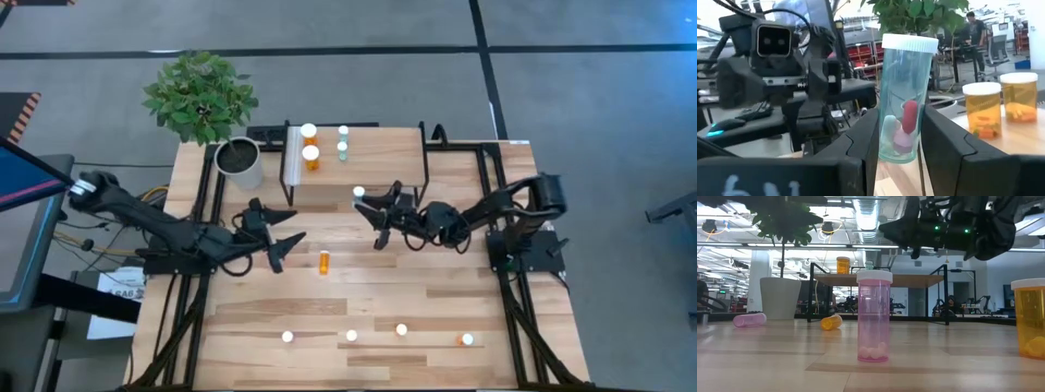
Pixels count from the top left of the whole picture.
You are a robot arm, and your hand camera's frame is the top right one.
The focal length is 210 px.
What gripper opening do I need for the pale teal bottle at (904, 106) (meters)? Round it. 0.02 meters.
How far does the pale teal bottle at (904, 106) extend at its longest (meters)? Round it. 0.06 meters.
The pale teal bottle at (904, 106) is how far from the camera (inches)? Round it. 4 inches.
